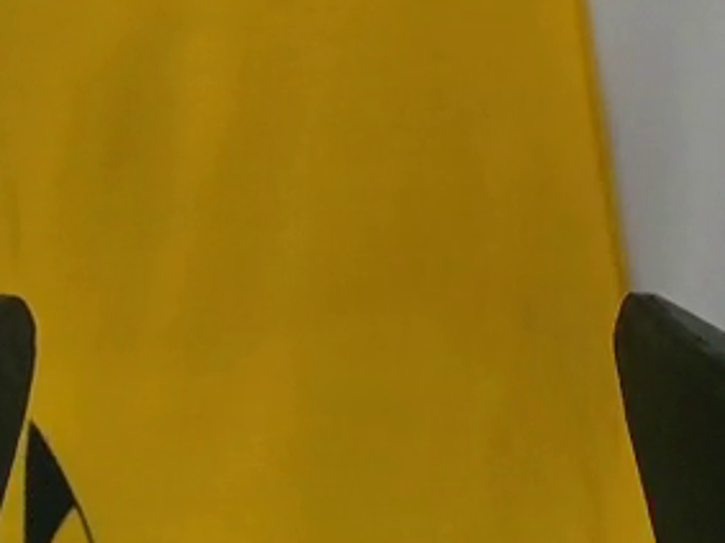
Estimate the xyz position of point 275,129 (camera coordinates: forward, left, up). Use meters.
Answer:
(0.358, 0.031, 0.051)

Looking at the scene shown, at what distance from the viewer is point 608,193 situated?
0.319m

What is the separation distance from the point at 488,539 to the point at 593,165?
120 mm

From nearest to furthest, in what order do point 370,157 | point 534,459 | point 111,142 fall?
point 534,459 < point 370,157 < point 111,142

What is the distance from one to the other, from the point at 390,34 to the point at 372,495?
0.514 ft

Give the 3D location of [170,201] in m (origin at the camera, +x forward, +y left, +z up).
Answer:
(0.366, 0.070, 0.026)

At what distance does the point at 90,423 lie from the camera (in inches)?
14.19

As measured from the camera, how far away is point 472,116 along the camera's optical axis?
1.104 ft

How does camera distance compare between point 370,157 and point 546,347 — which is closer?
point 546,347

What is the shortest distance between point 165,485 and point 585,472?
140 mm

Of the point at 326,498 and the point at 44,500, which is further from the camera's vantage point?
the point at 44,500

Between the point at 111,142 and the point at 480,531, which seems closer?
the point at 480,531

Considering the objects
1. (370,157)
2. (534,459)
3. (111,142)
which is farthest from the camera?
(111,142)

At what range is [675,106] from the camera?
0.317 m

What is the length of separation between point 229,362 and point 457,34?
0.138 metres

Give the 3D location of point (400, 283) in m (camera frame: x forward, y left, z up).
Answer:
(0.335, -0.013, -0.003)

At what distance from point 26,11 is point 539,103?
0.706ft

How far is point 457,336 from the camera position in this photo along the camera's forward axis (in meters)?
0.326

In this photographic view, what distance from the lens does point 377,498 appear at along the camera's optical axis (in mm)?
325

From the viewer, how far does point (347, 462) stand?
1.083 ft

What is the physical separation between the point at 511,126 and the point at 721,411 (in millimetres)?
228

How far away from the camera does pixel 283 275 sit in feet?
1.141

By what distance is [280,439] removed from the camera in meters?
0.338
